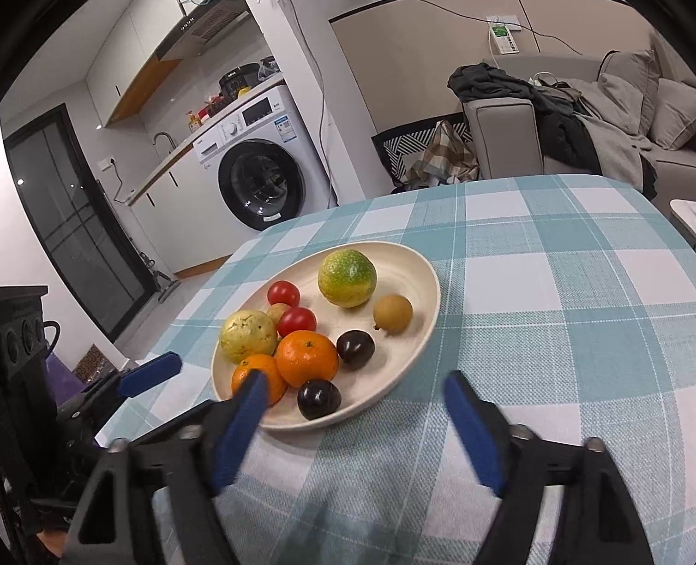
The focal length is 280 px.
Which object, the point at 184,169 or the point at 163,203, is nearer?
the point at 184,169

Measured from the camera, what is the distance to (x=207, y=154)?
1241mm

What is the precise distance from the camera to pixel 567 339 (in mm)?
136

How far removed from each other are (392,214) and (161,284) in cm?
249.6

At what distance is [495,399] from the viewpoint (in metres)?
0.13

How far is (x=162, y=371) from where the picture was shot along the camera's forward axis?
17.6 centimetres

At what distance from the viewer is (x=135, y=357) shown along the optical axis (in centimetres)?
149.0

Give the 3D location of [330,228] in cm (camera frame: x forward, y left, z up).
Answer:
(42.2, 2.6, 8.1)

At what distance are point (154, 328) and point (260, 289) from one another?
1974mm

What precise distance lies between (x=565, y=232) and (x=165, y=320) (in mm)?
2199

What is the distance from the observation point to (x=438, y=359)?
0.557 ft

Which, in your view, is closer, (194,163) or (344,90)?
(344,90)

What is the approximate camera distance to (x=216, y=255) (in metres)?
1.90

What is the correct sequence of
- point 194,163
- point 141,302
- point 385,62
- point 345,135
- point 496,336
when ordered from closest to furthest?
point 496,336 < point 345,135 < point 385,62 < point 194,163 < point 141,302

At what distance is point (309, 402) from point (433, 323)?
8.5 centimetres

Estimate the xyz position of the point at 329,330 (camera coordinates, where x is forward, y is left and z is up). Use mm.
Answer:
(230, 15, -40)

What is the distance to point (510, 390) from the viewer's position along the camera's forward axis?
0.431ft

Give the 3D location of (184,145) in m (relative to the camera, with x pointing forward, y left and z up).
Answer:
(1.346, 0.978, 0.836)

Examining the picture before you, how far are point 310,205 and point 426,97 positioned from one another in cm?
91.1

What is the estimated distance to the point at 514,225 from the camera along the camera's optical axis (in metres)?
0.25

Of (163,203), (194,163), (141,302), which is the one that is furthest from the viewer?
(141,302)

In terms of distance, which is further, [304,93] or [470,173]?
[470,173]

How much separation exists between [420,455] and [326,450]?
0.06 m
